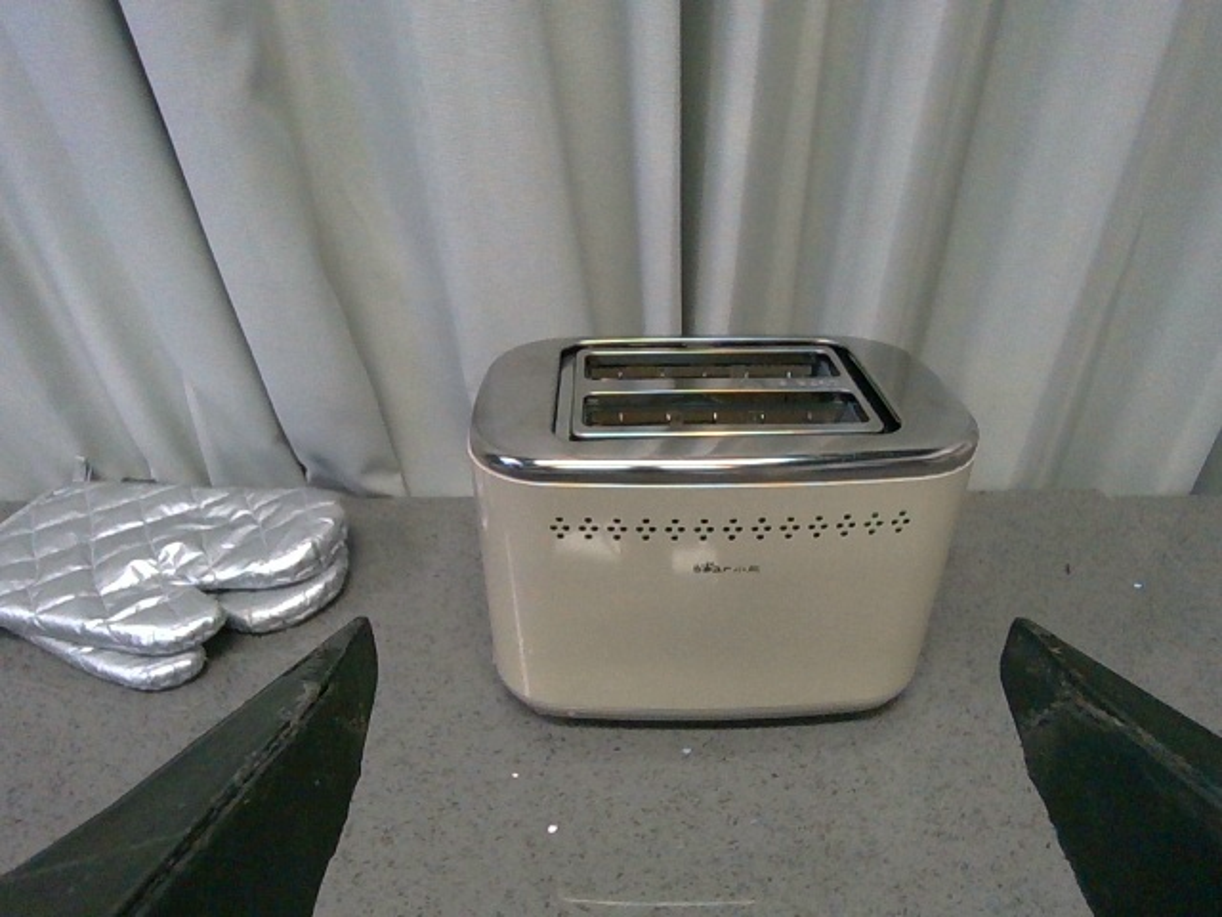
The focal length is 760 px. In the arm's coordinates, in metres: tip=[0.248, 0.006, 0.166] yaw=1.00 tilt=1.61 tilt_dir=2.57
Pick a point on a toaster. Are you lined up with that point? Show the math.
Toaster: pixel (718, 514)
Where the gripper would land if lowered straight down: below the image
Offset right in the image ≈ 0.037 m
Offset up in the image ≈ 0.219 m
Image right, in the arm's axes = (cos(yaw), sin(yaw)) = (cos(1.00), sin(1.00)) = (0.540, 0.841)
Image up, in the arm's axes = (-sin(yaw), cos(yaw)) = (-0.841, 0.540)
Move = offset right * image right + offset up * image up = 0.037 * (0.540, 0.841) + 0.219 * (-0.841, 0.540) = (-0.164, 0.149) m
New position = tip + move = (0.248, 0.006) + (-0.164, 0.149) = (0.084, 0.155) m
Length of the move = sqrt((-0.164)^2 + 0.149^2) = 0.222 m
Lined up (within 0.02 m)? 0.222 >= 0.02, so no
